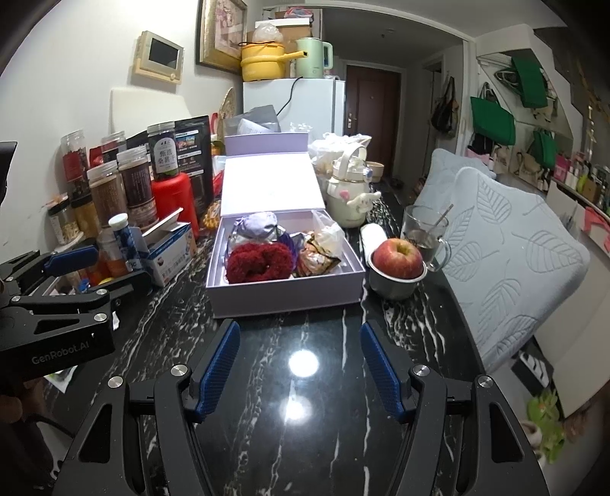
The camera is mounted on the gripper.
The distance from the camera to the red fuzzy scrunchie @ (x=259, y=261) is 34.2 centimeters.
The distance between the camera and the blue-white carton @ (x=169, y=252) comes out to 36.9 centimeters.
Looking through the camera, the white kettle @ (x=349, y=191) is about 48.2 centimeters away.
The distance between the lens and the snack packet @ (x=318, y=261) is 32.5 centimeters.
From where the picture was taken, the open lavender box @ (x=285, y=300) is about 32.1 centimeters away.
Along the optical axis, the lavender pouch @ (x=257, y=227) is offset behind pixel (x=240, y=427) by 20.1 centimeters.
Pixel (x=317, y=376) lies at roughly 25.0 centimeters from the camera.
